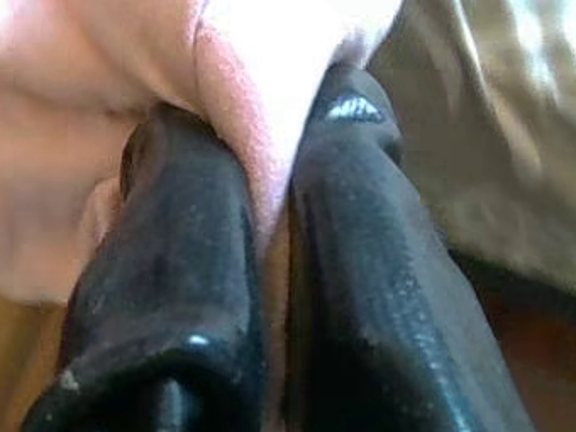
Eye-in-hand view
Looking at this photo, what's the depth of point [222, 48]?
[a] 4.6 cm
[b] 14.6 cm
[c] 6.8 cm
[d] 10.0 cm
c
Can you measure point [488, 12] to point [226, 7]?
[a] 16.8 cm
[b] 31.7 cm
b
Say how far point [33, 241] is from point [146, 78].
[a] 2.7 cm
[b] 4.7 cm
b
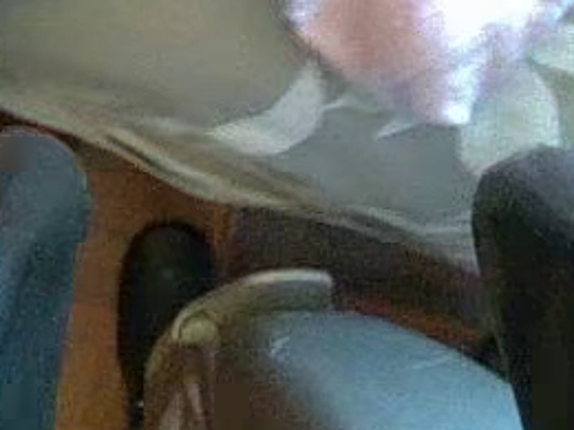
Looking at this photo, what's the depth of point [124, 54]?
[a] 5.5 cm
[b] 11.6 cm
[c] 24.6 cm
c
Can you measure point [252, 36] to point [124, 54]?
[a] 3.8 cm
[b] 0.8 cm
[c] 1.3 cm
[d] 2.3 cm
a
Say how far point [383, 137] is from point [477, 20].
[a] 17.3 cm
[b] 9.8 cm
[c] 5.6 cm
c
